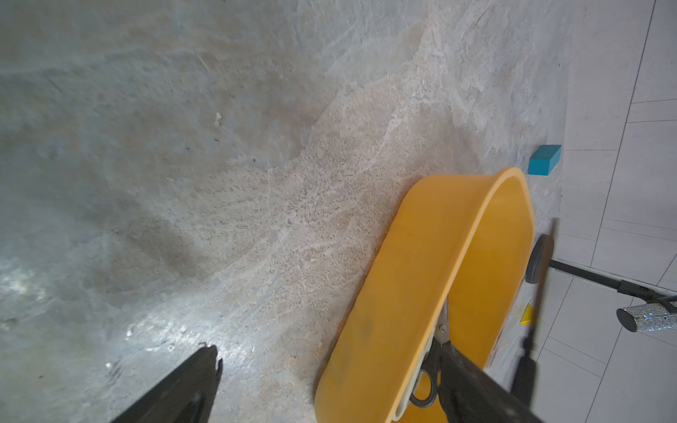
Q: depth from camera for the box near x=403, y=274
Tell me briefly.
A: Depth: 15.8 centimetres.
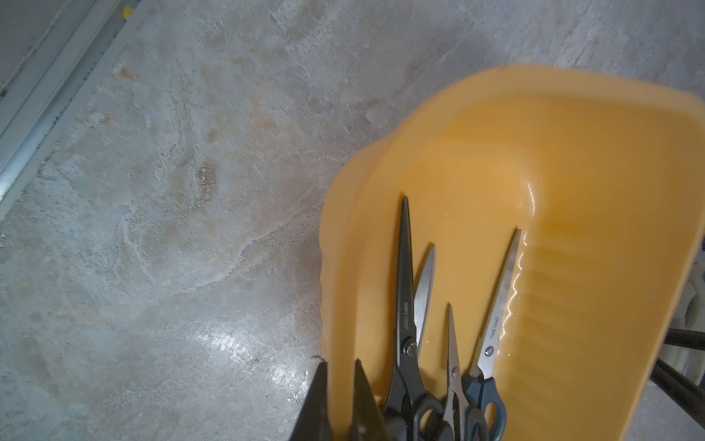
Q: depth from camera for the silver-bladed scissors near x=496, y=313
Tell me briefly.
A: Depth: 17.6 centimetres.
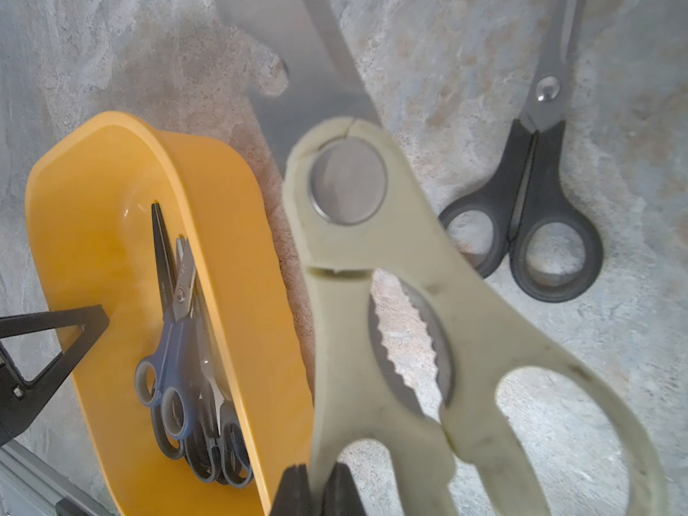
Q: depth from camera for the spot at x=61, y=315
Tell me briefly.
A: Depth: 23.6 centimetres.
